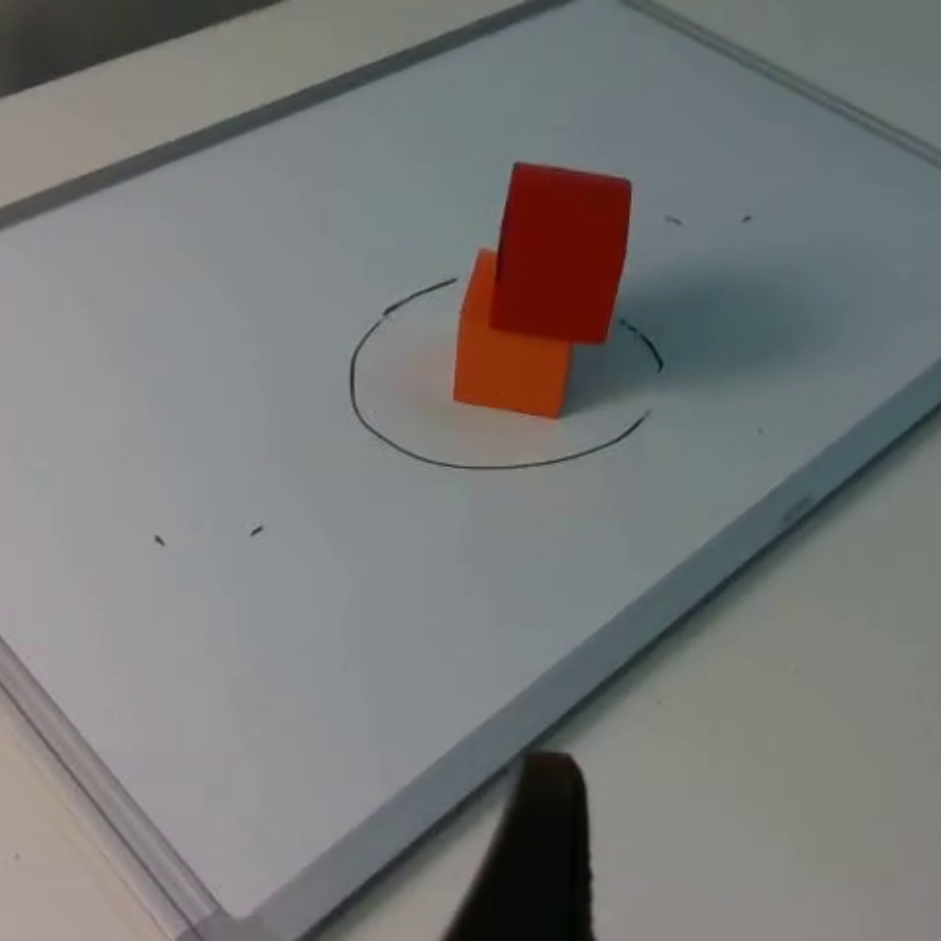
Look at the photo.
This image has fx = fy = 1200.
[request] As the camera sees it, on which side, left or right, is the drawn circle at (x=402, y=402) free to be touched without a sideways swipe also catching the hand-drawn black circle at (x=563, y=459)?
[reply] left
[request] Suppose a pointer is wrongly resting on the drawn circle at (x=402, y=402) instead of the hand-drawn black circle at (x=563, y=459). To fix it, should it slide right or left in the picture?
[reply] right
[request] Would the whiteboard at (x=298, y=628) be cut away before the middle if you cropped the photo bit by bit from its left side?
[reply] yes
